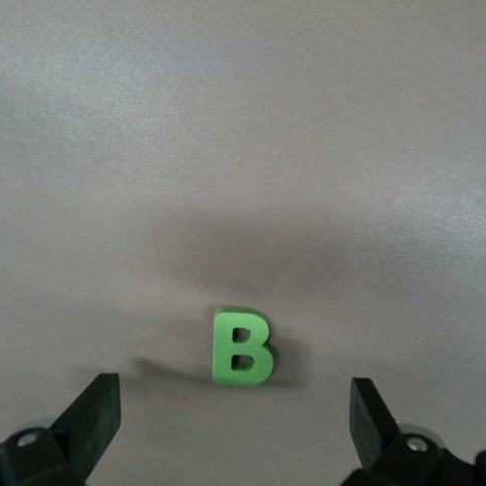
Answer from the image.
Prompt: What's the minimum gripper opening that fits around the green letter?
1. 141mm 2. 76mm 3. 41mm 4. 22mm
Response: 4

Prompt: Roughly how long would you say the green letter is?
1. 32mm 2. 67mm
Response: 1

